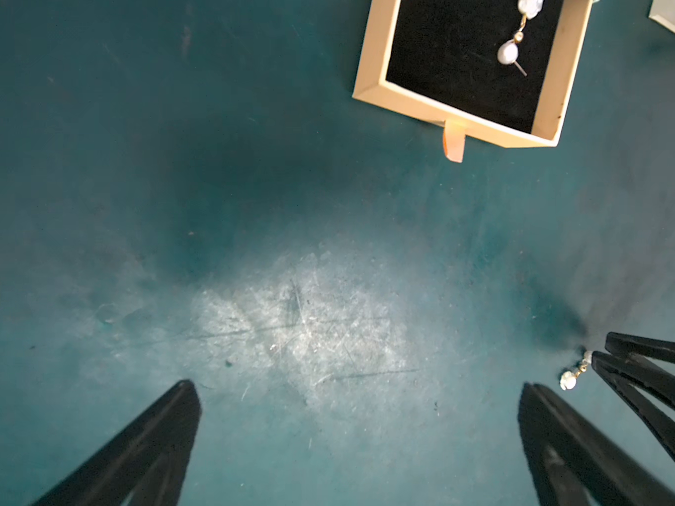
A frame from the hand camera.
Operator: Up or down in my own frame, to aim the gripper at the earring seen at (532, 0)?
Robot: up
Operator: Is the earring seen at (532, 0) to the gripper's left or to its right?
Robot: right
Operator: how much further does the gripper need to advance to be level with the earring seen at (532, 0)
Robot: 102 millimeters
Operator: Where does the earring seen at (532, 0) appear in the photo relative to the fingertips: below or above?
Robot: above
